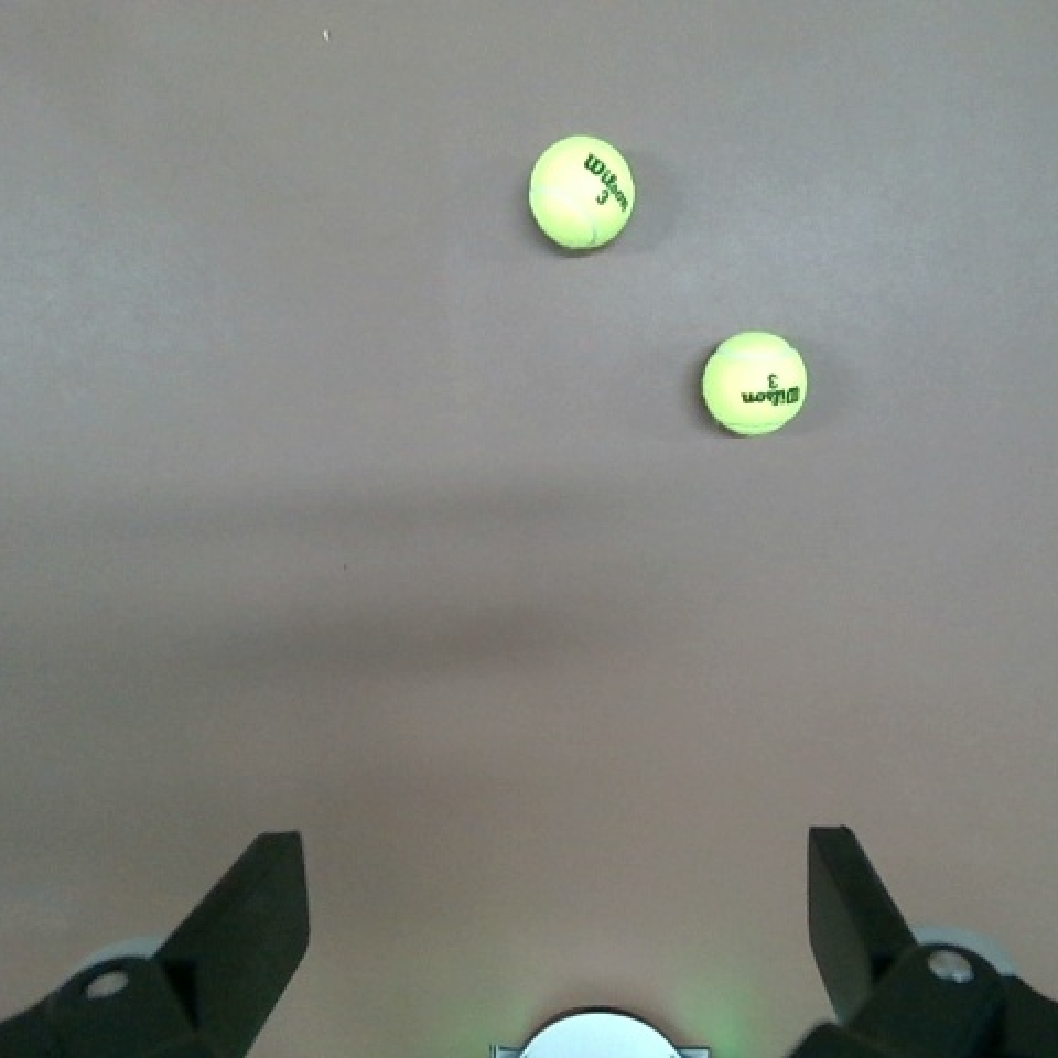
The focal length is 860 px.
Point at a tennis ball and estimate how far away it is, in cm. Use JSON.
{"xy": [580, 181], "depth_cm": 52.5}
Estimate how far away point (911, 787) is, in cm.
67.0
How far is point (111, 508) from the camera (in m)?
0.635
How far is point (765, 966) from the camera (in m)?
0.706
